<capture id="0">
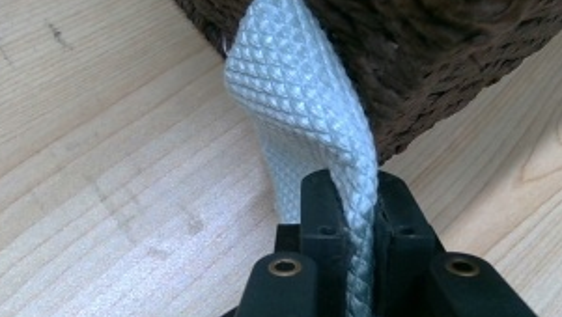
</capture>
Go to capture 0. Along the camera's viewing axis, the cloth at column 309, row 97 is 0.09 metres out.
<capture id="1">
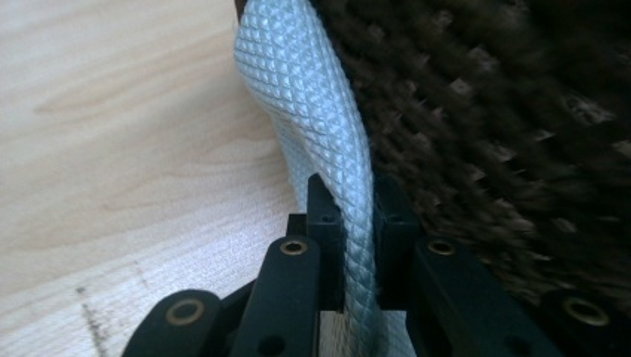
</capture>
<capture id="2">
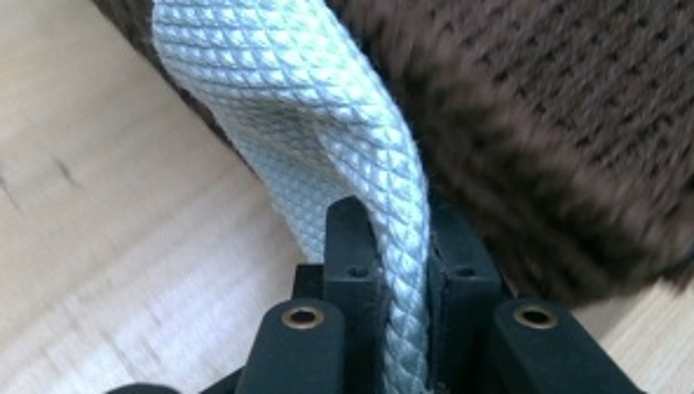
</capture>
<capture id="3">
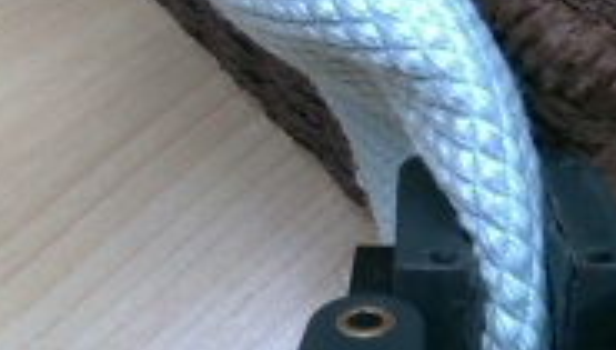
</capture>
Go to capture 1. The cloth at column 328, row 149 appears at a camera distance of 0.09 metres.
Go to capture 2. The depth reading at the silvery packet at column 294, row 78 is 0.09 metres.
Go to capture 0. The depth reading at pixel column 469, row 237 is 0.15 metres.
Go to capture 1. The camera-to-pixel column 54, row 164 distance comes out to 0.13 metres.
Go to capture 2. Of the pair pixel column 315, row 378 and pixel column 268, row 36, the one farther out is pixel column 268, row 36.
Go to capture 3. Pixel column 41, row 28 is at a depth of 0.25 metres.
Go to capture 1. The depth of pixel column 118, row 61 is 0.15 metres.
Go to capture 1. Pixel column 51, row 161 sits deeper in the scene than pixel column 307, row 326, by 0.08 metres.
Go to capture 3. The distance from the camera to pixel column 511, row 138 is 0.08 metres.
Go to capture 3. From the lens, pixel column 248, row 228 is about 0.21 metres away.
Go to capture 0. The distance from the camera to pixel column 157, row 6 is 0.19 metres.
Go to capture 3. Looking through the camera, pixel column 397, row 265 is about 0.08 metres away.
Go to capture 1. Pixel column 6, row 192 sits 0.13 metres from the camera.
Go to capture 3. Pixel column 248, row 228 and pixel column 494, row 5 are 0.13 metres apart.
